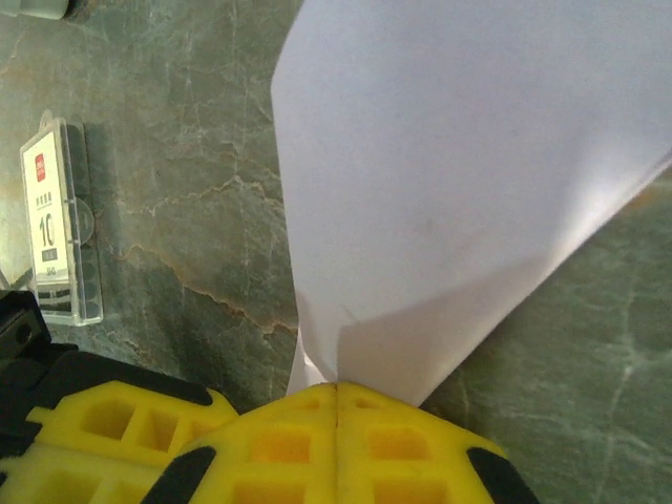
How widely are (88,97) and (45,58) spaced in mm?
58

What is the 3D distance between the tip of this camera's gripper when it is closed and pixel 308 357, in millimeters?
14

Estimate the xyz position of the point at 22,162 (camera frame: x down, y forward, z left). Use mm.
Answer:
(-43, 203, 159)

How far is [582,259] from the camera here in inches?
2.51

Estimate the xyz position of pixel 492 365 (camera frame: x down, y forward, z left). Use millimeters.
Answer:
(21, 74, -27)

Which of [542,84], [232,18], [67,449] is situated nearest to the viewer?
[542,84]

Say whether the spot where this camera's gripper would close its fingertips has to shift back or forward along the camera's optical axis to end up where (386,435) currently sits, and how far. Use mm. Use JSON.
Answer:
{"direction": "back", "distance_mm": 22}

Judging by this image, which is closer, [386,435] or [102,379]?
[386,435]

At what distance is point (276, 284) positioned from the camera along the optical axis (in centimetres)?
10.8

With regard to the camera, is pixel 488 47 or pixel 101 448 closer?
pixel 488 47

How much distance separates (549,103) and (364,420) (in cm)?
6.0

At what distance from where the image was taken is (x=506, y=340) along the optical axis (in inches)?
2.82

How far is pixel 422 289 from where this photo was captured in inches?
3.02

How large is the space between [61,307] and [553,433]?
198 mm

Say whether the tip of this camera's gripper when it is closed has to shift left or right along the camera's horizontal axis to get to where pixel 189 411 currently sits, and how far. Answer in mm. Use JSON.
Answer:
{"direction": "left", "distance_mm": 39}

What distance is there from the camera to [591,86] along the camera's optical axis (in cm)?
5.8

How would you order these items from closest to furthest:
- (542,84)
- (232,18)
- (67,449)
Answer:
(542,84) < (67,449) < (232,18)

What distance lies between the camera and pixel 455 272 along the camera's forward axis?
73 millimetres

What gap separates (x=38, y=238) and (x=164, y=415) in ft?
0.481

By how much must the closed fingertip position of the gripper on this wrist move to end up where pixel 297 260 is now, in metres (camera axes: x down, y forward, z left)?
(-0.032, 0.008, 0.011)

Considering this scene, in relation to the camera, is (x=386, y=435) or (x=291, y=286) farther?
(x=291, y=286)

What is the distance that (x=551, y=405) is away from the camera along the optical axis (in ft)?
0.222

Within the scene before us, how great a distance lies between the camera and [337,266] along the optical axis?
0.299 ft

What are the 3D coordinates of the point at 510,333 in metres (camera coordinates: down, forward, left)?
(0.015, 0.071, -0.030)

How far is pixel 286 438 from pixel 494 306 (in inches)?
1.69

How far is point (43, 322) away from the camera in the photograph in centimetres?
13.3
